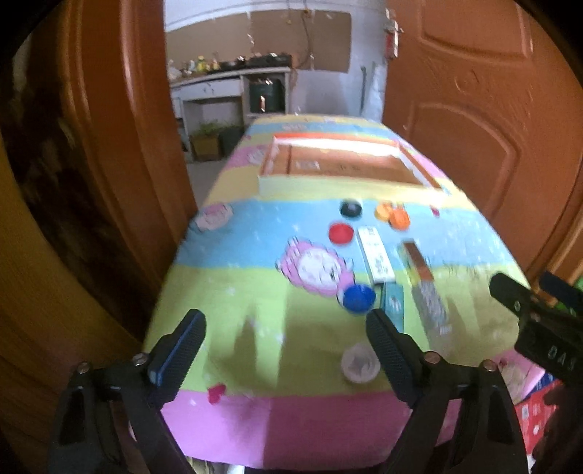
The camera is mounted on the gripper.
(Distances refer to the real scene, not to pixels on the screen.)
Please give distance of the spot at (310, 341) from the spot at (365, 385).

6.0 centimetres

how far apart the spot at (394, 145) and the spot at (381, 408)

52.5 centimetres

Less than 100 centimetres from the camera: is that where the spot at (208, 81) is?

Nope

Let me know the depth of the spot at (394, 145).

45.3 centimetres

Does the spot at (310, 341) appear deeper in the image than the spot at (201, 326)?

Yep

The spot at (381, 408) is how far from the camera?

12.9 centimetres

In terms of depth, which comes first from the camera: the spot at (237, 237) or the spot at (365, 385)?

The spot at (365, 385)

